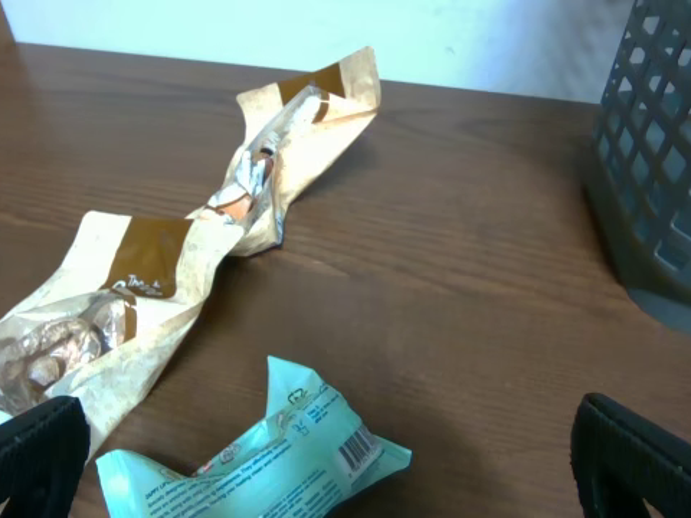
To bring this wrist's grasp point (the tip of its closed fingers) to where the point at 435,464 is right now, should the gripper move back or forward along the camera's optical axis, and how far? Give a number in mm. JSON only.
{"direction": "forward", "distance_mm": 142}

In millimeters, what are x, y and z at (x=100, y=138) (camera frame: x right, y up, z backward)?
(-241, 118, -439)

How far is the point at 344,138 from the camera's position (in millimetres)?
359

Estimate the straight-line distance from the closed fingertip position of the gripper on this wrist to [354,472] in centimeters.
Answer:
11.7

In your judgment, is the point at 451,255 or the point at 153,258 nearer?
the point at 153,258

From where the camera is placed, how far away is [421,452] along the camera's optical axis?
0.788 feet

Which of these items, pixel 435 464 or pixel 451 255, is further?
pixel 451 255

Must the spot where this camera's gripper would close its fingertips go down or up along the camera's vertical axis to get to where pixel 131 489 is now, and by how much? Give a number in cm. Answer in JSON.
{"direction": "down", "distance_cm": 5.6}

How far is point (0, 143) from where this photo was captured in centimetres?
42.1

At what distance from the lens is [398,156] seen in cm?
45.5

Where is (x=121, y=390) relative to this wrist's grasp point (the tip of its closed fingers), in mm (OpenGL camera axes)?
(-107, -34, -137)

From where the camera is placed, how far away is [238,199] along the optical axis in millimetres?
289

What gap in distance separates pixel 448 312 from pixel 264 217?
13.6 cm

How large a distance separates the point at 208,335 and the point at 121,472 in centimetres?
10.6

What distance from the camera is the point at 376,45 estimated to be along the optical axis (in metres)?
0.570

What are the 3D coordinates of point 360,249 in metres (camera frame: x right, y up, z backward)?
(0.010, 0.007, -0.350)

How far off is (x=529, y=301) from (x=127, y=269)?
26.9 cm

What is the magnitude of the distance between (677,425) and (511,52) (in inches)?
17.40

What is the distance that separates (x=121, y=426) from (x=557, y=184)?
0.400 meters

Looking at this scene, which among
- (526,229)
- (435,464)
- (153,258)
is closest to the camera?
(435,464)

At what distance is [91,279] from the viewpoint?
0.967 ft

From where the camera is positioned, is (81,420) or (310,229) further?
(310,229)

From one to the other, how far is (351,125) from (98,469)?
1.021 feet

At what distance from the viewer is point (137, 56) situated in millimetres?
593

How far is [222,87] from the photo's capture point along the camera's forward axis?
54.4 cm

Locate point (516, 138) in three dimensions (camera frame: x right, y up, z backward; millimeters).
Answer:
(175, 124, -498)

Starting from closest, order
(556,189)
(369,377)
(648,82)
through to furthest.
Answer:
(369,377), (648,82), (556,189)
